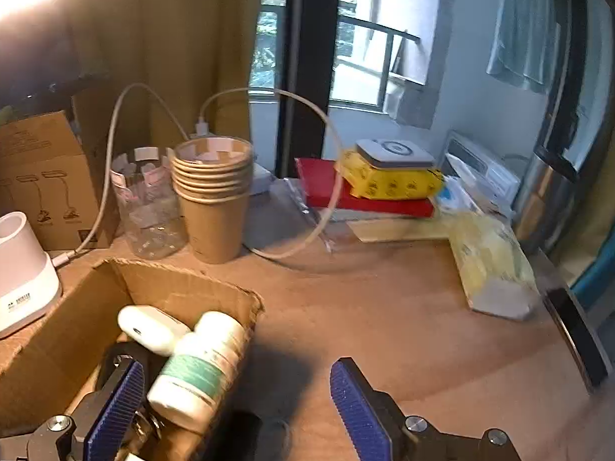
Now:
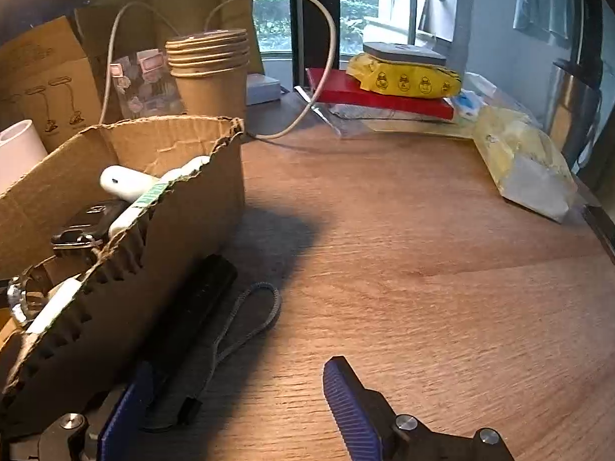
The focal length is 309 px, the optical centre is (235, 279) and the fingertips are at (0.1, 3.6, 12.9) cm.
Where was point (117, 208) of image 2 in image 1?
[145, 362]
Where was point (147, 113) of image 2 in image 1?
[148, 226]
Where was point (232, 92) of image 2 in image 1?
[236, 218]
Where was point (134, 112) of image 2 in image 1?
[135, 223]
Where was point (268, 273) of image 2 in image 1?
[276, 413]
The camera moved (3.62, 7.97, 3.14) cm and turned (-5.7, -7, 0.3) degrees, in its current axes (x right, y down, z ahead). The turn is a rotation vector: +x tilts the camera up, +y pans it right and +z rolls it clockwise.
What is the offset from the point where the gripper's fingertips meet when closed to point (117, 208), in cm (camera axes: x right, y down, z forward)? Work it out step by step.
In image 1: (145, 362)
Lens distortion: too large to triangulate
Depth ≈ 17.7 cm
Right of the camera ≈ -7.3 cm
Down from the camera ≈ -4.4 cm
Offset = (right, down, depth) − fingertips = (-7.3, -4.4, 17.7) − (0.1, 3.6, 12.9) = (-7.4, -8.0, 4.8) cm
Between the fingers? no
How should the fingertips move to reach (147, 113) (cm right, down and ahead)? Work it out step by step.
In image 1: (148, 226)
Lens distortion: too large to triangulate
Depth ≈ 25.8 cm
Right of the camera ≈ -8.6 cm
Down from the camera ≈ -16.0 cm
Offset = (right, down, depth) − fingertips = (-8.6, -16.0, 25.8) − (0.1, 3.6, 12.9) = (-8.7, -19.6, 12.9) cm
Between the fingers? no
